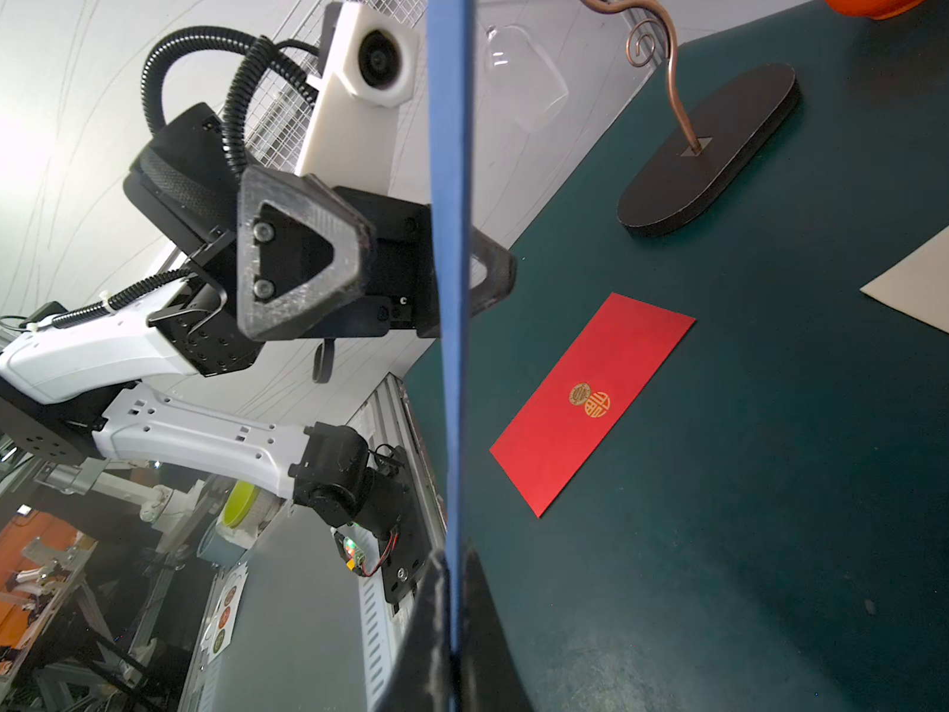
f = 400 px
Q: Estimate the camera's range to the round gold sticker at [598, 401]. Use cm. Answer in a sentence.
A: Along the camera's viewing axis, the round gold sticker at [598, 401] is 36.3 centimeters out.
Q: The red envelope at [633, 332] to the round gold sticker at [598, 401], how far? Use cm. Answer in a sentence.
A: The 3D distance between the red envelope at [633, 332] and the round gold sticker at [598, 401] comes to 7.1 centimeters.
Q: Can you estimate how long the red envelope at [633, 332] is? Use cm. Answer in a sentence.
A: Measured end to end, the red envelope at [633, 332] is approximately 20.5 centimeters.
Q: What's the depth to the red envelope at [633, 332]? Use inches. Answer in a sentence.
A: Relative to the camera, the red envelope at [633, 332] sits at a depth of 14.7 inches.
